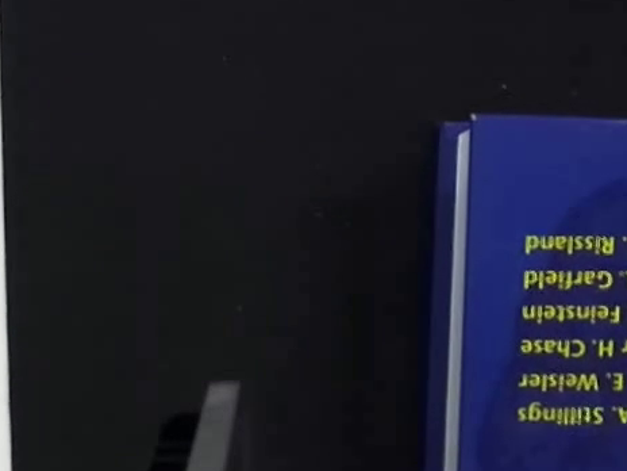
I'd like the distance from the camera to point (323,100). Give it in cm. roughly 25.2 cm
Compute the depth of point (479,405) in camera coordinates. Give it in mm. roughly 223 mm
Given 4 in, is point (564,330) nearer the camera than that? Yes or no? no
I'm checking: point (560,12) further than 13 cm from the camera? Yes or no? yes
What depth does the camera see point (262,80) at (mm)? roughly 249 mm
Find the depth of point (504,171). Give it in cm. roughly 22.2 cm
